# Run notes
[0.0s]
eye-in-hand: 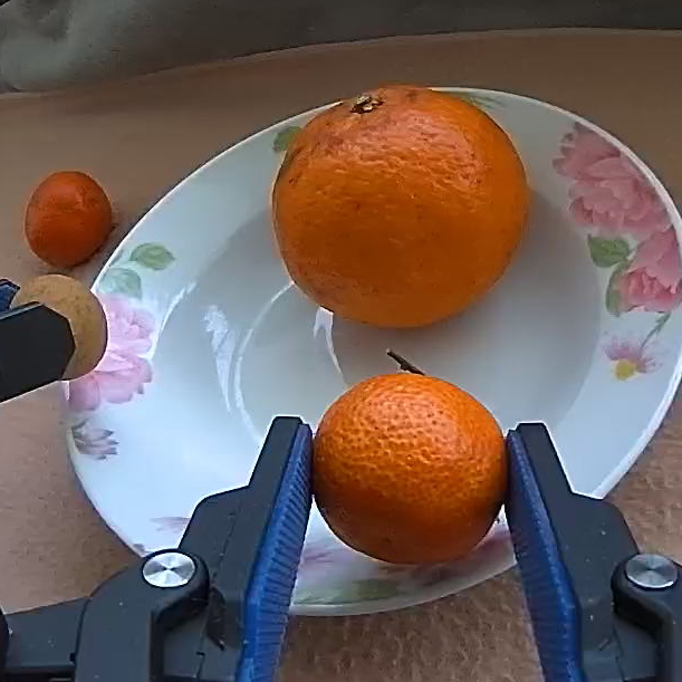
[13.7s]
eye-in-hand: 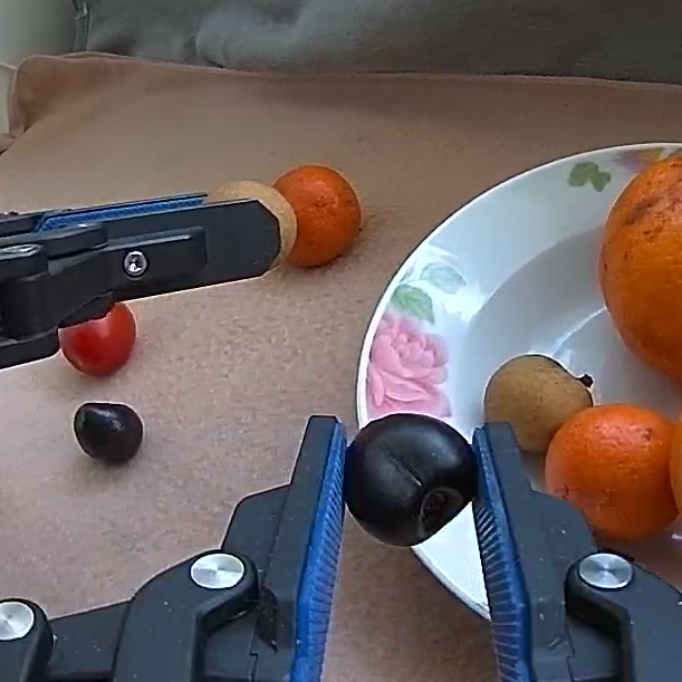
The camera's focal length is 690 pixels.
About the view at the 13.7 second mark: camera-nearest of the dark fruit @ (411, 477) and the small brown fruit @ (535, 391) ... The dark fruit.
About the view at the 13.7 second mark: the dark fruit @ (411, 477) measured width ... 2.2 cm.
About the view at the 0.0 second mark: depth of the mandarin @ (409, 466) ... 10.6 cm.
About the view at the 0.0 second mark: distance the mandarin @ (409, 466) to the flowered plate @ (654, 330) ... 7.6 cm.
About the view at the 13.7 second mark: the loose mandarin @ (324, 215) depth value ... 26.2 cm.
